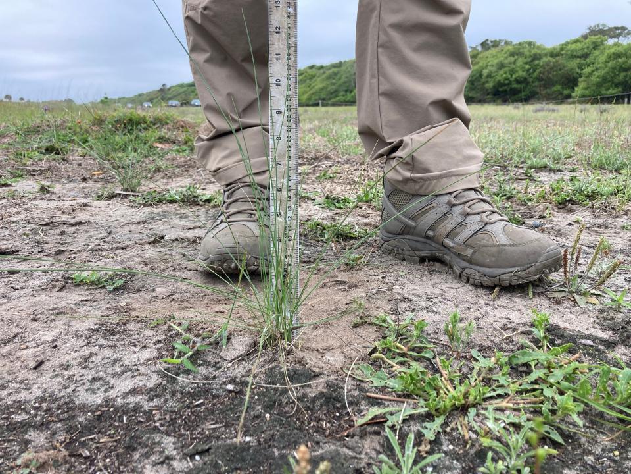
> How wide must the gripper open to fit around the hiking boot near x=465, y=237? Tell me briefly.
Best guess: 109 millimeters.
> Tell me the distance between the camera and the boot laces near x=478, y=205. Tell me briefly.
It's roughly 801 millimeters from the lens.
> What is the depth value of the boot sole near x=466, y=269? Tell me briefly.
The depth is 782 millimeters.
